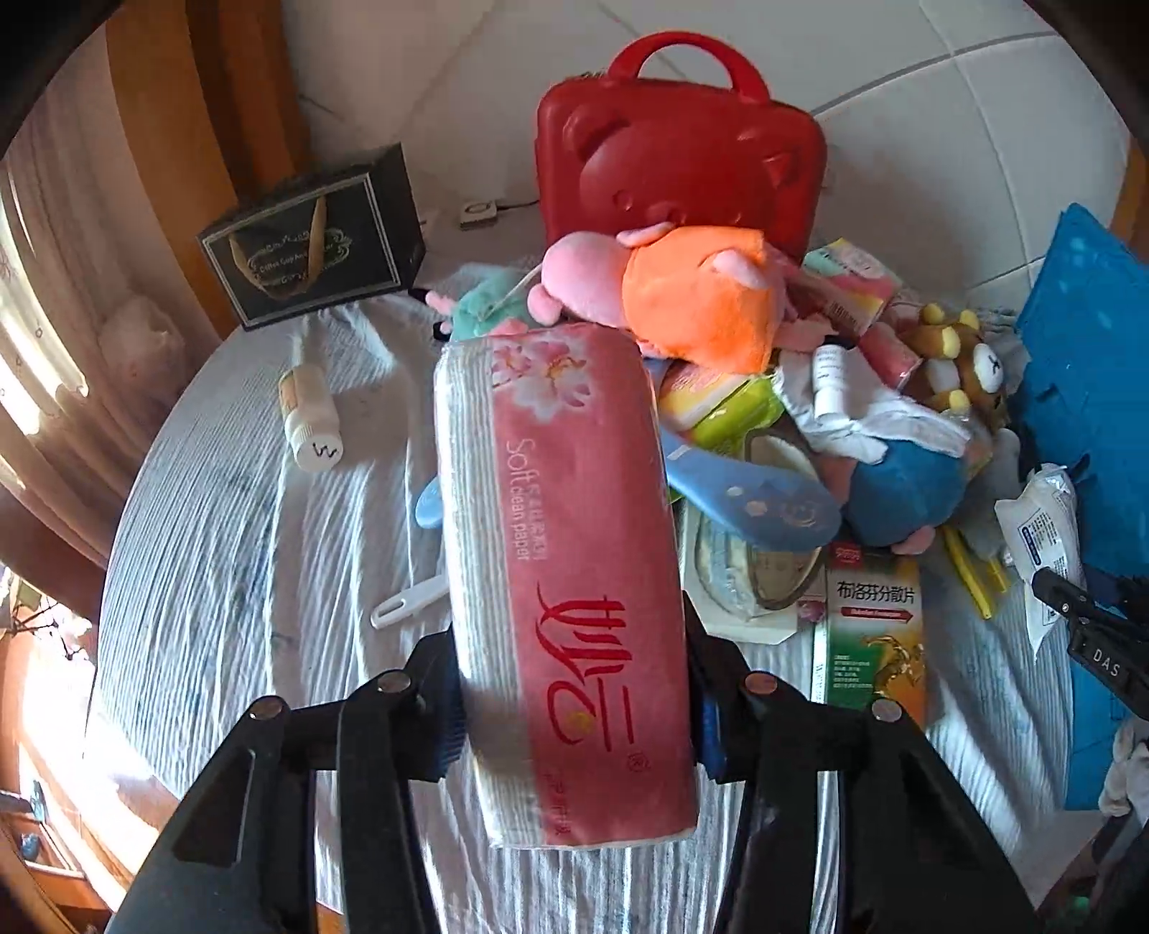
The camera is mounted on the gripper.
versus the red bear-shaped case at (676, 151), is the pink tissue pack farther or closer in camera depth? Closer
Is a gripper opening of 1 inch too small to fit around the pink tissue pack? Yep
If the black box at (317, 238) had to go to where the red bear-shaped case at (676, 151) is, what would the move be in the camera's left/right, up/down and forward/back directions? I need it in inches. Right 15.0 inches, up 0.6 inches and back 3.1 inches
To reach where the pink tissue pack sits, must the small white bottle move closer to the camera or farther from the camera? Closer
in this photo, which way does the small white bottle have to slide to end up at the red bear-shaped case at (676, 151): right or left? Right
relative to the small white bottle, is the red bear-shaped case at (676, 151) down or up in the photo Up
When the black box at (317, 238) is moved to the pink tissue pack, is the motion up or down in the image? Down
